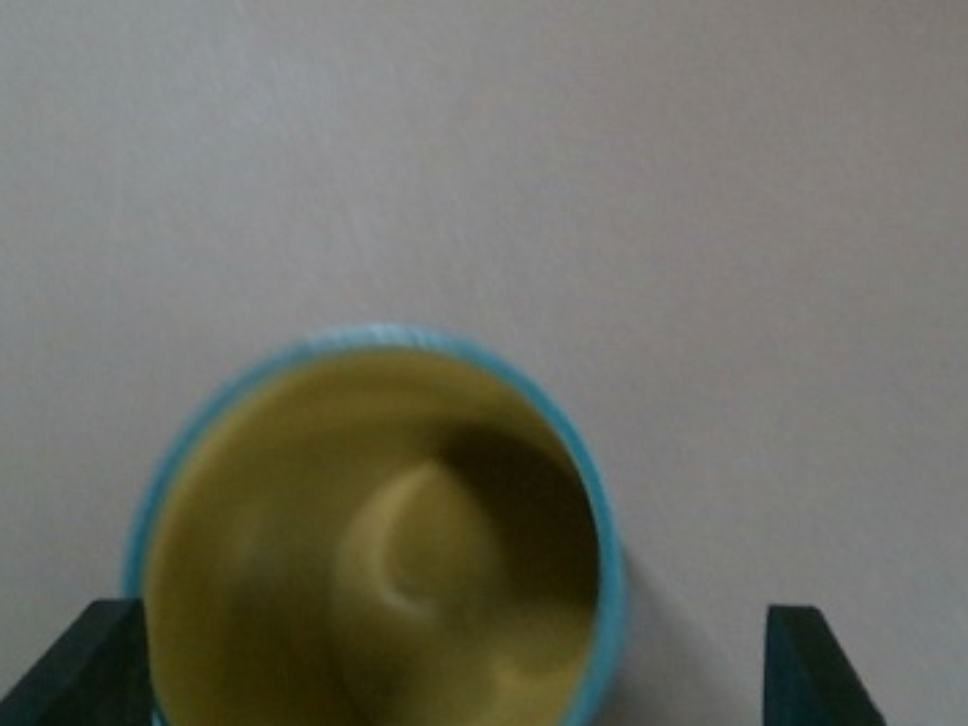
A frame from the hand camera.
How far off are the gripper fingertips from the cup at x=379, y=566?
Approx. 0.10 m.
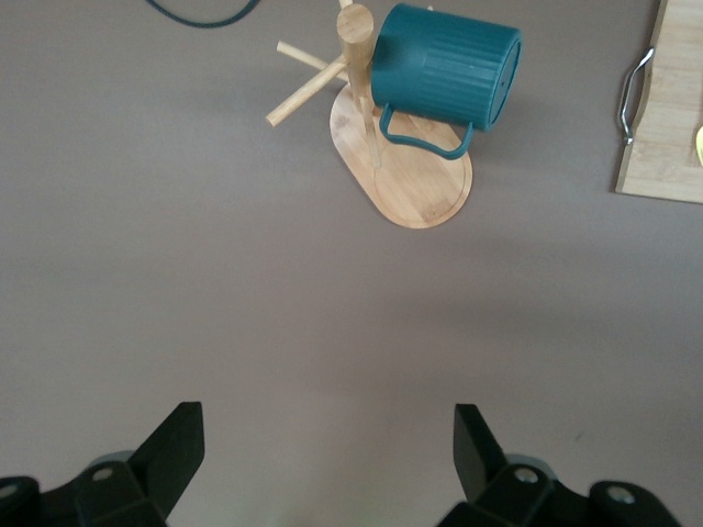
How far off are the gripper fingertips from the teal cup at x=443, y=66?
Approx. 0.26 m.
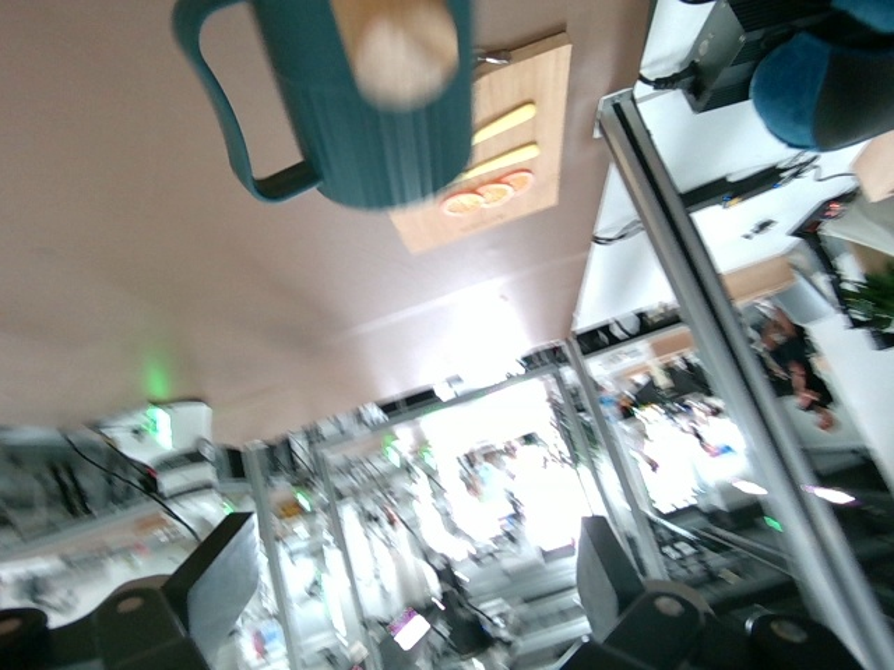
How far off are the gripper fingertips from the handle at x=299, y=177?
Approx. 0.13 m.
